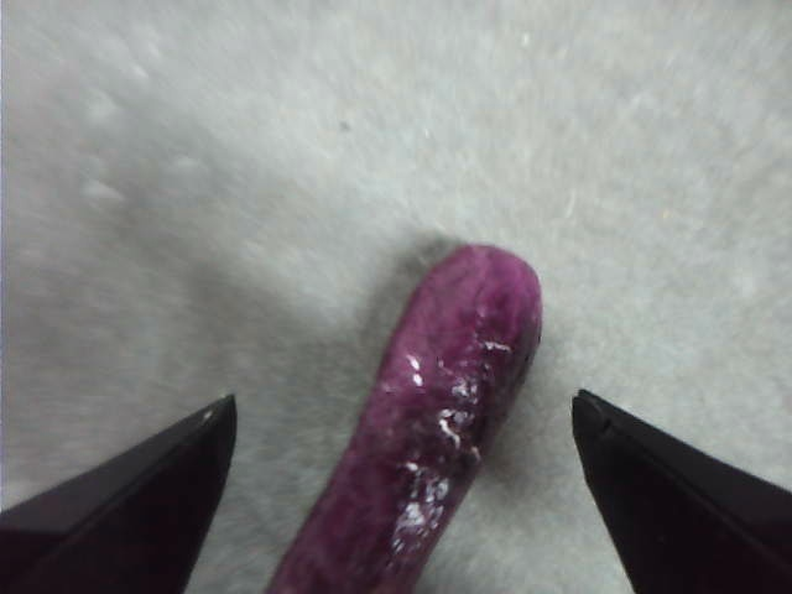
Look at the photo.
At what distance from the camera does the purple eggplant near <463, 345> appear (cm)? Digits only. 14.7
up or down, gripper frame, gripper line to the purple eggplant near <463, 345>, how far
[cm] 0.8 up
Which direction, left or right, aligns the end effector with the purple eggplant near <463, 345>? right
